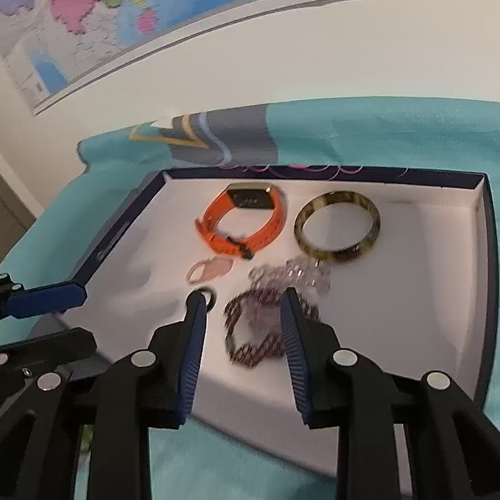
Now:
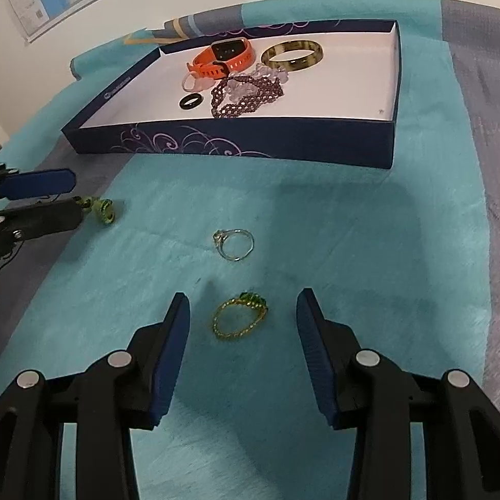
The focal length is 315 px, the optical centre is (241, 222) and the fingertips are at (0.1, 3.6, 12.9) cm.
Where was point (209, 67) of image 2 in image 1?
[222, 244]
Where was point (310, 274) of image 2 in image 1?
out of view
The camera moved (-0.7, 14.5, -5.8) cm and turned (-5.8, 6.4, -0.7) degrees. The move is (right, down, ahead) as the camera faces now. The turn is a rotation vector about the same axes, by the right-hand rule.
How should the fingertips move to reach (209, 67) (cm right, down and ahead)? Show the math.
In image 1: (222, 244)
Lens distortion: too large to triangulate
Estimated depth ≈ 28.2 cm
Right of the camera ≈ -3.2 cm
Down from the camera ≈ -15.3 cm
From the fingertips = (right, down, depth) − fingertips = (-3.2, -15.3, 28.2) − (0.1, 3.6, 12.9) = (-3.3, -18.9, 15.3) cm
Would the fingertips close on that exact spot? no
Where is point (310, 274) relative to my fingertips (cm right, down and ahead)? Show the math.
In image 1: out of view, so can't triangulate
Estimated depth ≈ 13.6 cm
Right of the camera = (x − centre x) × depth / focal length = (310 − 241) × 13.6 / 315 = 3.0 cm
Down from the camera = (y − centre y) × depth / focal length = (274 − 222) × 13.6 / 315 = 2.2 cm
From the fingertips = (right, down, depth) − fingertips = (3.0, 2.2, 13.6) − (0.1, 3.6, 12.9) = (2.9, -1.4, 0.7) cm
Would the fingertips close on that exact spot? maybe
